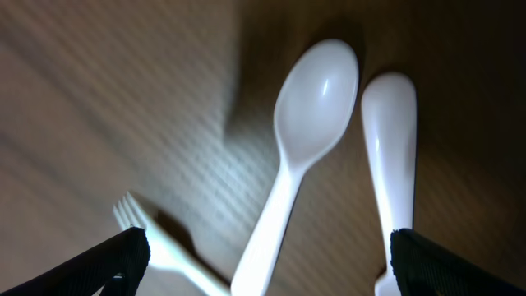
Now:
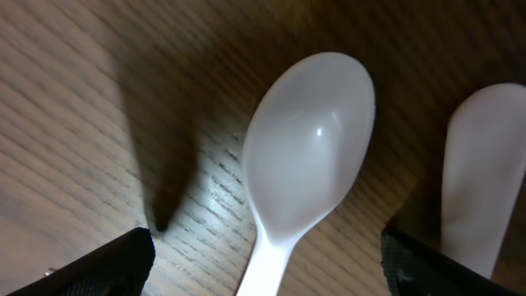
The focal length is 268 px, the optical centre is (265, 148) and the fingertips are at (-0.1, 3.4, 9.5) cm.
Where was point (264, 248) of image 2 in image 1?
[283, 174]
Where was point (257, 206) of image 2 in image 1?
[281, 137]
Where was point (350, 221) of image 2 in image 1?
[343, 166]
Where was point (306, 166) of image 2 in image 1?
[316, 113]
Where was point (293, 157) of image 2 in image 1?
[308, 105]
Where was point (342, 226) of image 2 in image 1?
[338, 172]
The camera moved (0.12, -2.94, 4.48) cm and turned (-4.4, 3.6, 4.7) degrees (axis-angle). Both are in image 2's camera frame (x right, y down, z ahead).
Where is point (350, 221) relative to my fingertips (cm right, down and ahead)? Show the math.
Same point in image 1: (343, 166)
Lens distortion: small
Without the rotation = (343, 166) rotated by (4.4, -3.6, -4.7) degrees = (325, 140)
Disparity in y = 140 - 221 = -81 px
Pixels from centre = 140 - 148 = -8 px
Depth = (focal length * move down - pixels from centre * move ahead) / disparity = (268 * (-2.94) - (-8) * 4.48) / (-81) = (-787.92 - (-35.84)) / (-81) = -752.08 / (-81) = 9.3 cm
Right of the camera = (x - centre x) * depth / focal length = (350 - 265) * 9.3 / 268 = 2.9 cm
Down from the camera = (y - centre y) * depth / focal length = (221 - 148) * 9.3 / 268 = 2.5 cm
Offset = (right, down, depth) - fingertips = (2.9, 2.5, 9.3) - (-0.1, 3.4, 9.5) = (3.0, -0.9, -0.2) cm
Between the fingers? maybe
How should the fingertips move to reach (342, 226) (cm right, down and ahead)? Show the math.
Same point in image 1: (338, 172)
Lens distortion: small
Without the rotation = (338, 172) rotated by (4.4, -3.6, -4.7) degrees = (321, 146)
Disparity in y = 146 - 226 = -80 px
Pixels from centre = 146 - 148 = -2 px
Depth = (focal length * move down - pixels from centre * move ahead) / disparity = (268 * (-2.94) - (-2) * 4.48) / (-80) = (-787.92 - (-8.96)) / (-80) = -778.96 / (-80) = 9.7 cm
Right of the camera = (x - centre x) * depth / focal length = (342 - 265) * 9.7 / 268 = 2.8 cm
Down from the camera = (y - centre y) * depth / focal length = (226 - 148) * 9.7 / 268 = 2.8 cm
Offset = (right, down, depth) - fingertips = (2.8, 2.8, 9.7) - (-0.1, 3.4, 9.5) = (2.9, -0.6, 0.2) cm
Between the fingers? maybe
